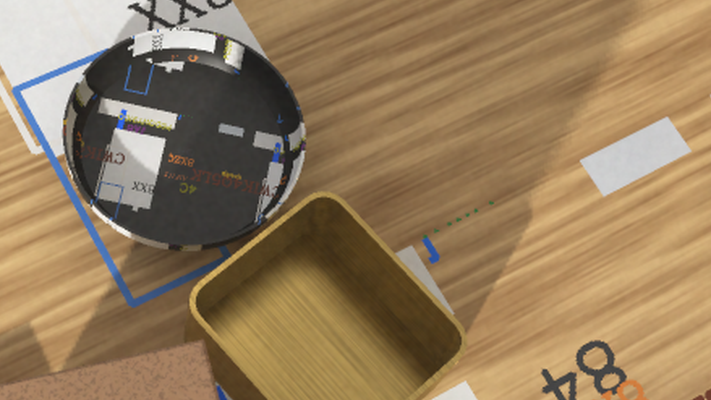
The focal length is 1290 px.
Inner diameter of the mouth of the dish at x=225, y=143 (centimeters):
9.0 centimeters
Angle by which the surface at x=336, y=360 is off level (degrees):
0°
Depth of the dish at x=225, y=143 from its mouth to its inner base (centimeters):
1.5 centimeters
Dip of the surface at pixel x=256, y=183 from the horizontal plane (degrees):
0°
